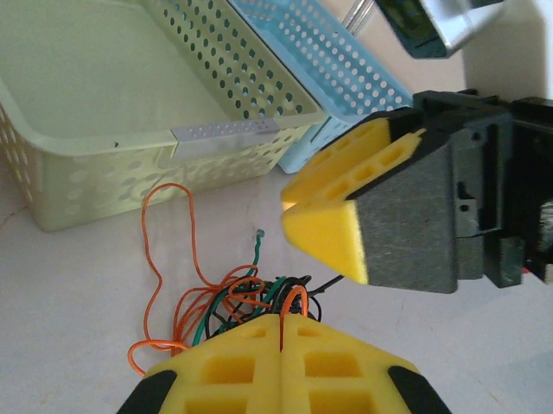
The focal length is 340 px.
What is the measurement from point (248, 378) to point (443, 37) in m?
0.122

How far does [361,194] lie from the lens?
0.360 feet

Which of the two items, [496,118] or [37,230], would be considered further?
[37,230]

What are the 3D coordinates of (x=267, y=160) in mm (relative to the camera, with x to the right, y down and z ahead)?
(-8, -39, 292)

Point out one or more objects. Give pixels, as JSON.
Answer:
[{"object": "orange strand", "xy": [303, 297]}]

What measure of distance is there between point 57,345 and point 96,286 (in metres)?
0.035

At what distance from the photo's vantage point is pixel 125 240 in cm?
21.6

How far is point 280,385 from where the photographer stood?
0.059 metres

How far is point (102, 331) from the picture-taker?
0.589 feet

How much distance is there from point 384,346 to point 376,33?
0.696 m

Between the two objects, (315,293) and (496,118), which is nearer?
(496,118)

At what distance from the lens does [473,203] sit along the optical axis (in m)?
0.115

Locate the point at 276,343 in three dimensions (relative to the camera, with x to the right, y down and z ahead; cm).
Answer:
(0.0, 3.0, 7.4)

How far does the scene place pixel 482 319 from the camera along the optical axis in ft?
1.153

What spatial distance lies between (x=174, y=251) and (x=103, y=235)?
4.5 cm

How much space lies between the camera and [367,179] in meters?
0.116

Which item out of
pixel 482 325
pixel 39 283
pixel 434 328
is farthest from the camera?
pixel 482 325

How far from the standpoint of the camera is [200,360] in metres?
0.068
